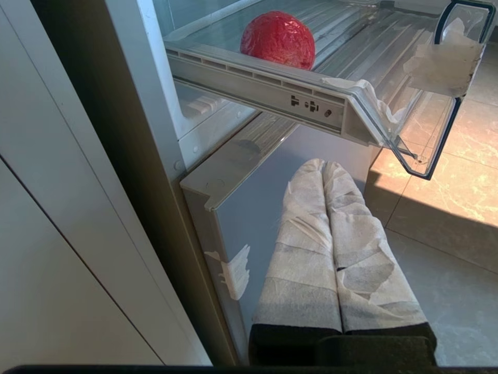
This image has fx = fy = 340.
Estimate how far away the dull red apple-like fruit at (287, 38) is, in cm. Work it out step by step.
Physical span ≈ 7.1 cm
Edges: (245, 28), (314, 45)
Span in pixels = √((314 − 245)² + (45 − 28)²) = 71 px
Depth = focal length × physical span ÷ span in pixels = 340 × 7.1 ÷ 71 = 34.0 cm
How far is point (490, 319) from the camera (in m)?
1.097
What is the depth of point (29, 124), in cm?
22.5
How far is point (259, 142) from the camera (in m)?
0.390
